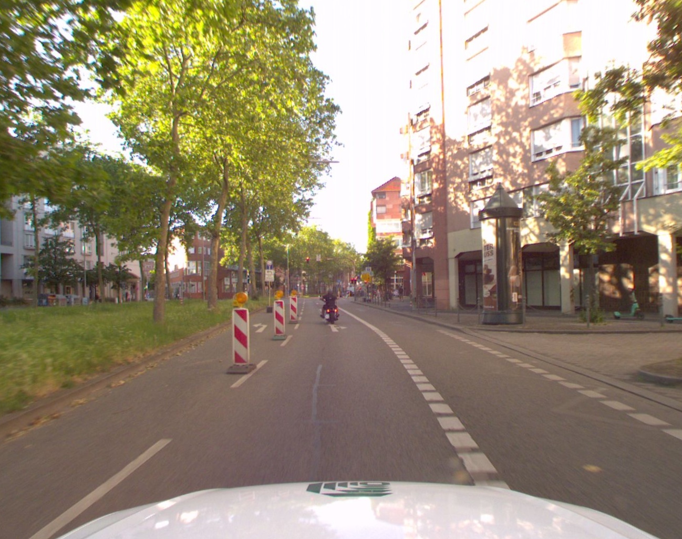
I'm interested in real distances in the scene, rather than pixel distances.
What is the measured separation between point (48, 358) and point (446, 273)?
26052mm

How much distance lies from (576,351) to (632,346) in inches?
59.1

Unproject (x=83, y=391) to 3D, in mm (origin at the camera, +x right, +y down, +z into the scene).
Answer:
(-3756, 1761, 7366)

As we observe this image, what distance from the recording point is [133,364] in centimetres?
974

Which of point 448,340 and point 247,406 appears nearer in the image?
point 247,406

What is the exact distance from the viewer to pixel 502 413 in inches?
246

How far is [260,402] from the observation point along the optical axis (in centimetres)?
706

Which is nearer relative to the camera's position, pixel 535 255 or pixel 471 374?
pixel 471 374

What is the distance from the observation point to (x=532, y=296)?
28.7 meters

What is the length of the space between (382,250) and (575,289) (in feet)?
111

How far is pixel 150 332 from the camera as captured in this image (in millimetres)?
13278

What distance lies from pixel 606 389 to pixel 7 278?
69.3 meters

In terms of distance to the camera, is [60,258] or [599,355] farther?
[60,258]

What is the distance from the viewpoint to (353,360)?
1102 centimetres

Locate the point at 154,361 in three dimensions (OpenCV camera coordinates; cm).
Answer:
(-398, 195, 1077)

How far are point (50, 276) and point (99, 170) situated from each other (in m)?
62.6

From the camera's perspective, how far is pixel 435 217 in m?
32.0

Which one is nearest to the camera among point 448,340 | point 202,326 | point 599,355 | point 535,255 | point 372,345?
point 599,355

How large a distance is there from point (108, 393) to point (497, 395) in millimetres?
5782

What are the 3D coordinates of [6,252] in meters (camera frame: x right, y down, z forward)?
(-39.59, -1.83, 60.41)

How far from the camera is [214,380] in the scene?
8.79m

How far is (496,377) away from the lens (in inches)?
342

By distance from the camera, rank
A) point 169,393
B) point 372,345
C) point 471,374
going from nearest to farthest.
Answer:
point 169,393
point 471,374
point 372,345
